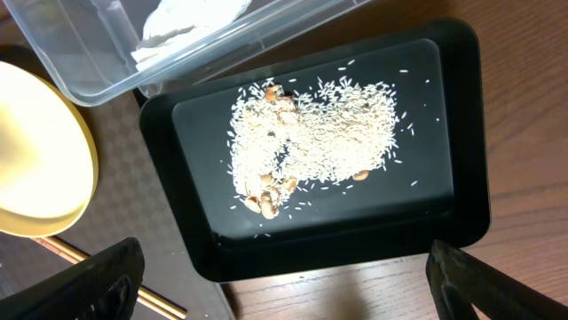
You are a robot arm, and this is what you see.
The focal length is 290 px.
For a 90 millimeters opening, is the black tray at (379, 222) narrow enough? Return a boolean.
False
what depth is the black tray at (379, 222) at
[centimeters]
The depth is 29.1 centimeters.
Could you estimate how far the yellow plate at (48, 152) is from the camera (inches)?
Roughly 12.0 inches.
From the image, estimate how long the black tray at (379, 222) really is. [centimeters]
That's around 27.5 centimeters.
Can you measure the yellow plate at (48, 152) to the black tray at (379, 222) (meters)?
My estimate is 0.356 meters.
